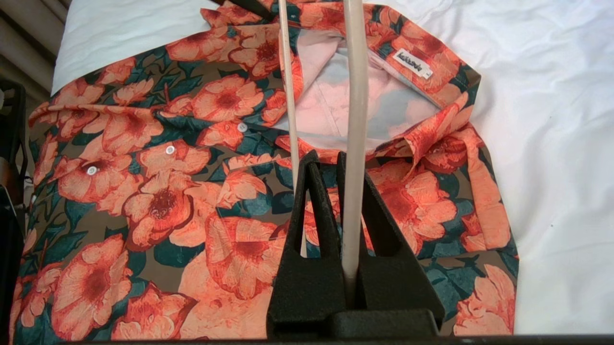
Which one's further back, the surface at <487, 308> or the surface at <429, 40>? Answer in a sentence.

Between the surface at <487, 308> and the surface at <429, 40>, the one lying at greater depth is the surface at <429, 40>.

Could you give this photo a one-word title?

Shirt

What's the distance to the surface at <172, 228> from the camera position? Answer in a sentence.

In this image, the depth of the surface at <172, 228> is roughly 33.1 cm.

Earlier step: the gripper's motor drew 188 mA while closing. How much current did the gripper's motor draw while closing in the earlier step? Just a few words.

188 mA

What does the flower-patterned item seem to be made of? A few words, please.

Some kind of printed fabric

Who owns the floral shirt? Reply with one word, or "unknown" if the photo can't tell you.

Unknown

